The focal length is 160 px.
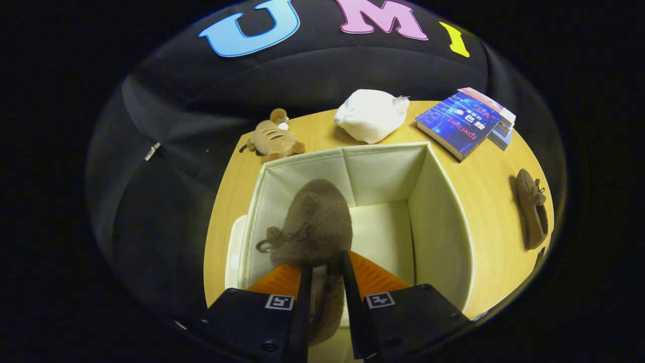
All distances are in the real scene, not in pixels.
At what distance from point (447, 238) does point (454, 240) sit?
1.3cm

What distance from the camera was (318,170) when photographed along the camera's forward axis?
21.1 cm

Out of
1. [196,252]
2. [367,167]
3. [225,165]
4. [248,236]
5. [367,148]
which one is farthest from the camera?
[225,165]

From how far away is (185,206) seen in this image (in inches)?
21.52

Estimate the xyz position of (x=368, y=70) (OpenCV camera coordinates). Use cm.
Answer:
(14.2, -46.4, 41.4)

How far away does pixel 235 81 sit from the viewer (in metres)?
0.391

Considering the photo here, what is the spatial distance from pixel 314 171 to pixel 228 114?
58.3cm

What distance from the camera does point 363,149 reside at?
7.17 inches

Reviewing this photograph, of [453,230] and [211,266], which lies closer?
[453,230]

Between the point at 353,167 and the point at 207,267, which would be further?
the point at 207,267

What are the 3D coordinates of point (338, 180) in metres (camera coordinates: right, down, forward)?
(0.016, -0.012, 0.229)

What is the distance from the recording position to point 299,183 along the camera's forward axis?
22.7cm

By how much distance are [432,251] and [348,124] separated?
0.308m

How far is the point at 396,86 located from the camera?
474 millimetres

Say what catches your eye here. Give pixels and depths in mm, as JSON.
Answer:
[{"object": "single open box", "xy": [438, 212], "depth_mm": 143}]

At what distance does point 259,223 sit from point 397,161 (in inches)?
7.13

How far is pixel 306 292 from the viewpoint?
0.079 m

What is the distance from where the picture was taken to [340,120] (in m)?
0.332
